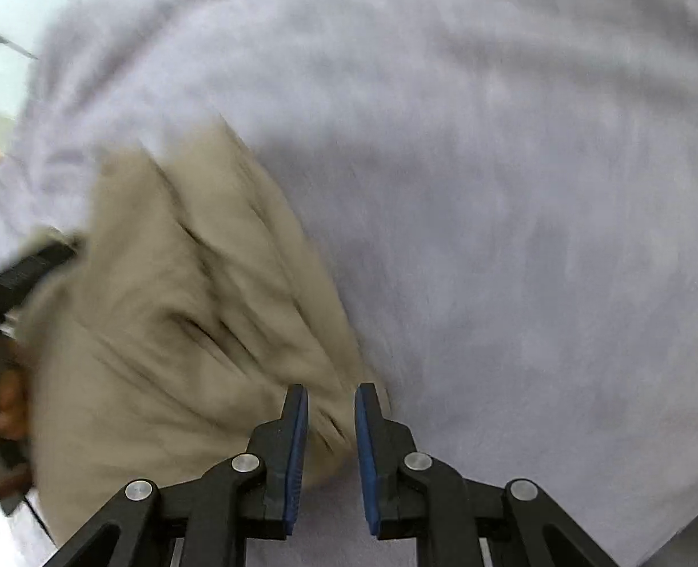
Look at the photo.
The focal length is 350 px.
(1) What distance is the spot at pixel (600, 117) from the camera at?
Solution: 19.8 cm
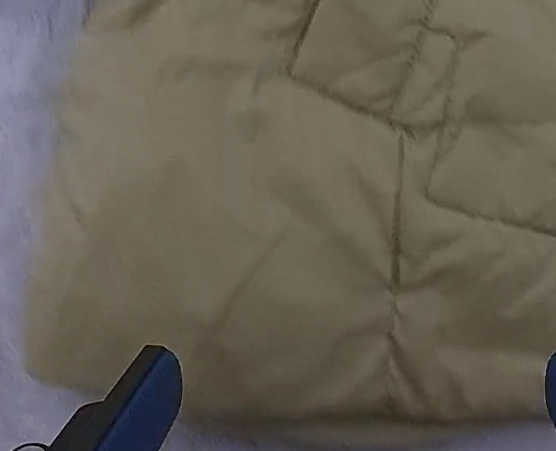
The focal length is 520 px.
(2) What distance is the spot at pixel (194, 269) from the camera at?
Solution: 17.4 cm
